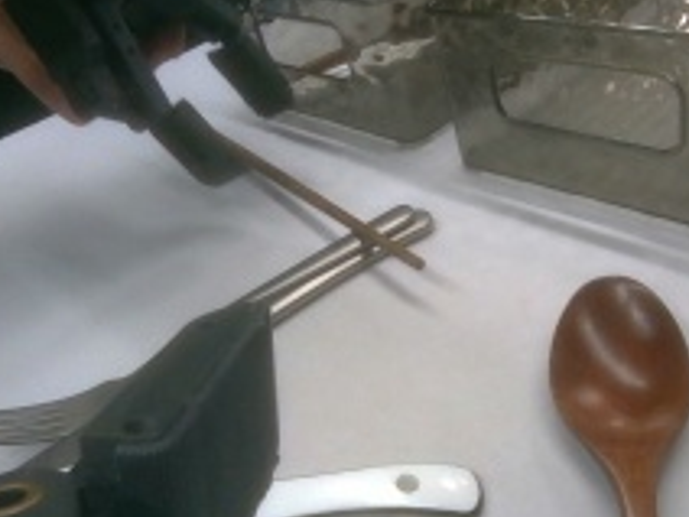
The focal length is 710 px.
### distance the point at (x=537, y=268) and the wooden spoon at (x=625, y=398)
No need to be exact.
9 cm

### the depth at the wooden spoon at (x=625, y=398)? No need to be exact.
19 cm

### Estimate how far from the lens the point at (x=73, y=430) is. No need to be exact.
26 cm

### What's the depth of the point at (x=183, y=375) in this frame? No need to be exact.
8 cm

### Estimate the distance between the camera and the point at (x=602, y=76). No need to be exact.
25 cm

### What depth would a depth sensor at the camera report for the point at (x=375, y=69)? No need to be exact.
36 cm

